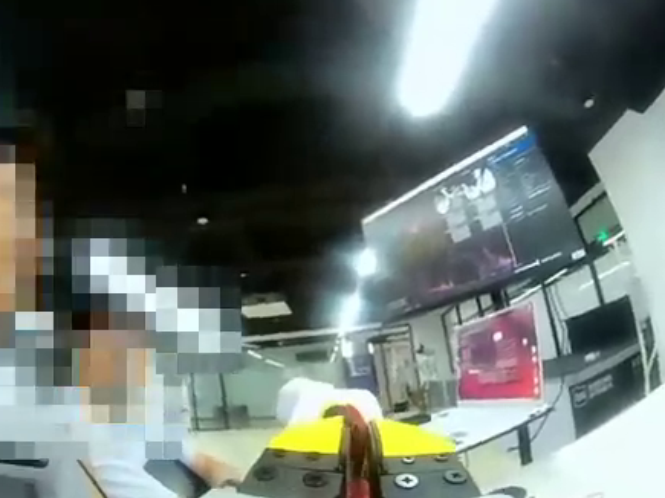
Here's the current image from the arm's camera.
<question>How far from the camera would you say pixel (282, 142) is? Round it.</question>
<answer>about 239 centimeters</answer>
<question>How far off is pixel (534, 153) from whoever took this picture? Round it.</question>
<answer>about 63 centimeters</answer>
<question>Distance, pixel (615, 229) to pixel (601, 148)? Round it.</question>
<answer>about 113 centimeters</answer>
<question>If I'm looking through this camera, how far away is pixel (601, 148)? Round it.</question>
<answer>about 211 centimeters</answer>
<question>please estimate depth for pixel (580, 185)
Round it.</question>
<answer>about 285 centimeters</answer>
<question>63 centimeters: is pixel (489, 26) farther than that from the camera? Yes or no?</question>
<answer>yes</answer>
